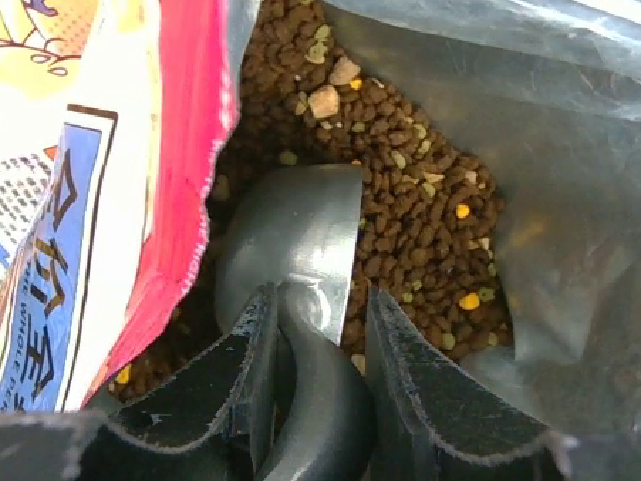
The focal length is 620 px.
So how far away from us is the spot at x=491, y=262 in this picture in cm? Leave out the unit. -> 27.4
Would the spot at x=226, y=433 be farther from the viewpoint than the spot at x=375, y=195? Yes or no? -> No
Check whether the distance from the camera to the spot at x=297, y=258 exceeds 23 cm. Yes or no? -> No
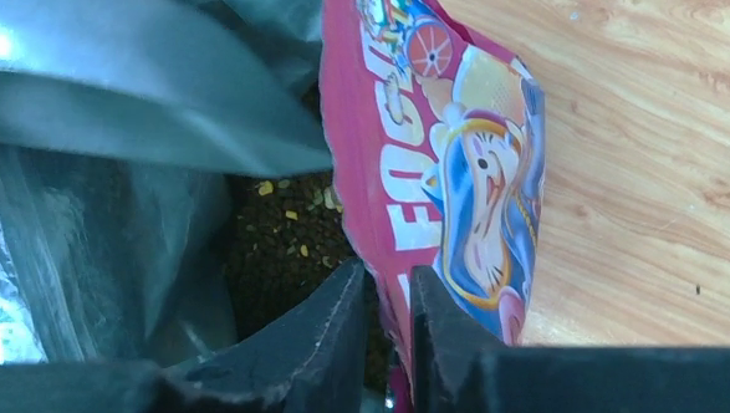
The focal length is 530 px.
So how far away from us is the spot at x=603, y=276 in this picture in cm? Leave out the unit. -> 40.4
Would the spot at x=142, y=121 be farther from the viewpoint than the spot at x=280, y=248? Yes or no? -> No
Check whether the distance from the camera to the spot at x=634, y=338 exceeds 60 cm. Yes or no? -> No
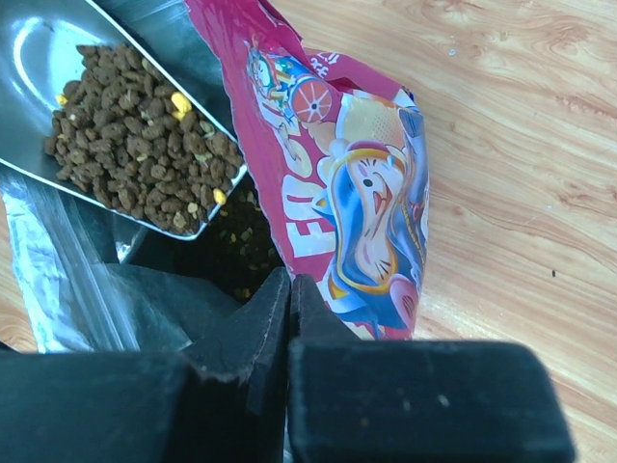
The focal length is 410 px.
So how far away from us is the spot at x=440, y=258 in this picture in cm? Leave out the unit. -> 41.1
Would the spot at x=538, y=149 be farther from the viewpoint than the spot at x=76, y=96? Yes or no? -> Yes
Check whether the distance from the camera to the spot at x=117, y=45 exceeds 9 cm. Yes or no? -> Yes
